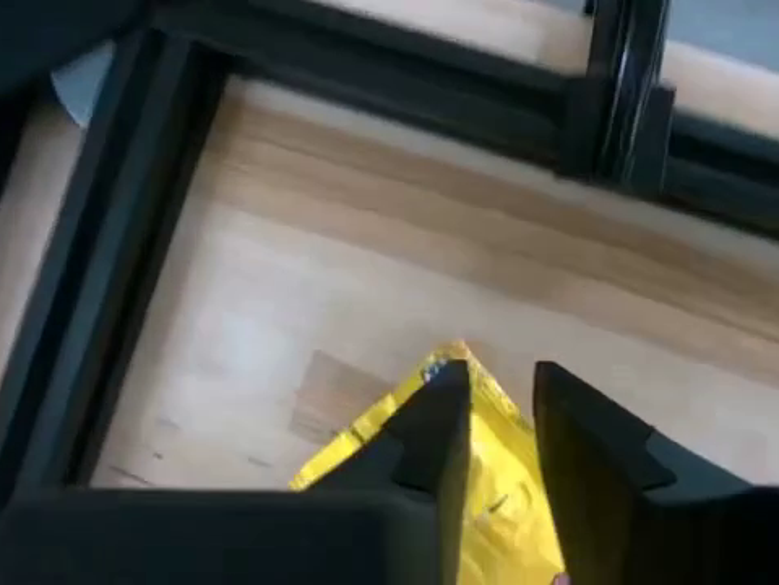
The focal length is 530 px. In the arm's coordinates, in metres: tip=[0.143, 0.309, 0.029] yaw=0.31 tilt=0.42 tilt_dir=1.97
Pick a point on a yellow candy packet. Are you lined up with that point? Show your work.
Yellow candy packet: pixel (508, 541)
Where the gripper would land: (501, 375)
Gap right in the picture ≈ 0.001 m
Gap up in the picture ≈ -0.042 m
Picture right, in the arm's axes = (cos(yaw), sin(yaw)) = (cos(0.31), sin(0.31)) = (0.952, 0.305)
Picture up, in the arm's axes = (-sin(yaw), cos(yaw)) = (-0.305, 0.952)
Move = gap right · picture right + gap up · picture up = 0.001 · (0.952, 0.305) + (-0.042) · (-0.305, 0.952) = (0.014, -0.040) m
Target = tip + move = (0.143, 0.309) + (0.014, -0.040) = (0.157, 0.269) m
Length of the move = √(0.014² + (-0.040)²) = 0.042 m
Lined up (within 0.02 m)? 0.042 ≥ 0.02, so no
